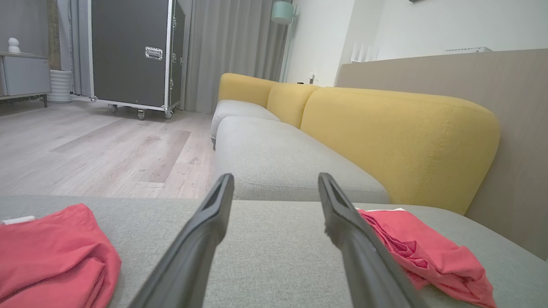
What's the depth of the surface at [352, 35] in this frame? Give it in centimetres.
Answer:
The surface at [352, 35] sits about 177.1 centimetres away.
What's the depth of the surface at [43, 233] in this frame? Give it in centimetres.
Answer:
It's 19.5 centimetres away.
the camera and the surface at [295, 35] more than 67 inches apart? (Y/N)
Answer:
Y
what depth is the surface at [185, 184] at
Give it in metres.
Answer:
Looks like 1.157 metres.
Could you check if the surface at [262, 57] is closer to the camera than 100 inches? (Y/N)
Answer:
N
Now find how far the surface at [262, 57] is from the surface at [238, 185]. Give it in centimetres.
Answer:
Straight line: 323.6 centimetres.
